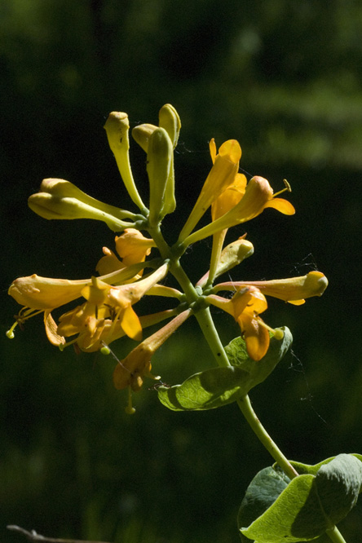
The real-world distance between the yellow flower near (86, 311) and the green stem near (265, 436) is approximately 6.1 cm.
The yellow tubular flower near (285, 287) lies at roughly 26.1 cm from the camera.
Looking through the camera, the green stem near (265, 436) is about 25.3 cm away.
